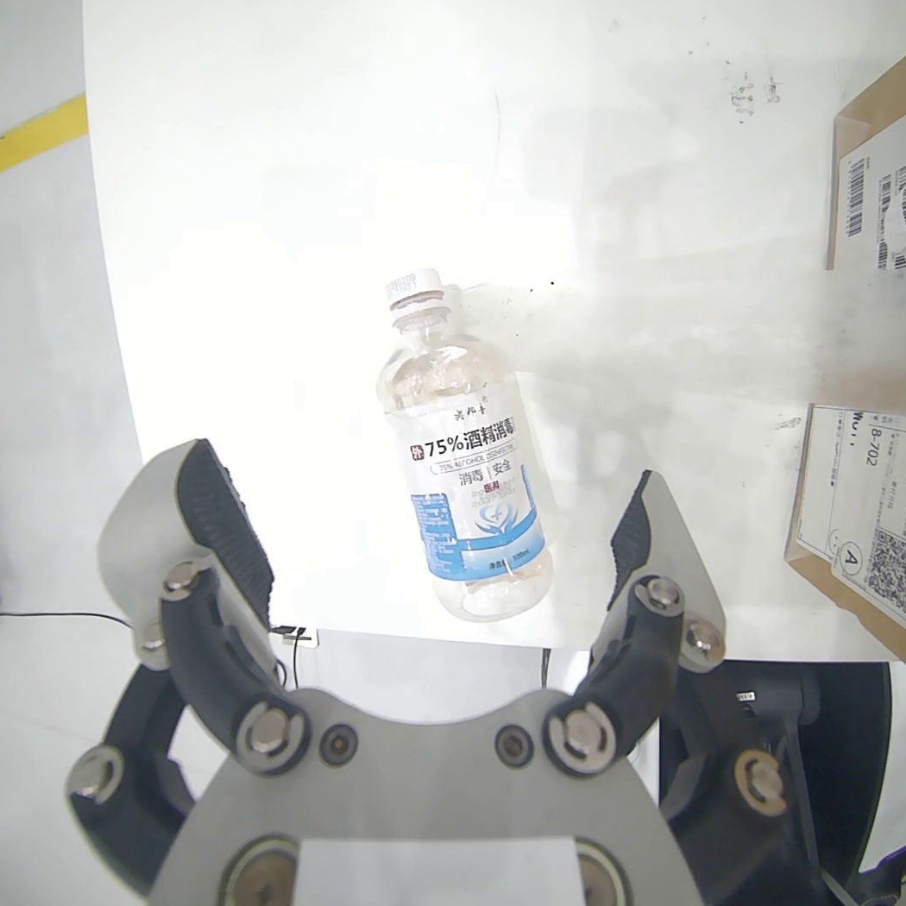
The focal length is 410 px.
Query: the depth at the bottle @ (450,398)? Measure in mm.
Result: About 185 mm.
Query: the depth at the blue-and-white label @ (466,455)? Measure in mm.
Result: About 189 mm.
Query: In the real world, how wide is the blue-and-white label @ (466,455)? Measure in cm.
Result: About 5.7 cm.
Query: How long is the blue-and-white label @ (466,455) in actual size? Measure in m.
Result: About 0.089 m.
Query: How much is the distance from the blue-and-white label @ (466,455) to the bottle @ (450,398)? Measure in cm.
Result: About 2.7 cm.
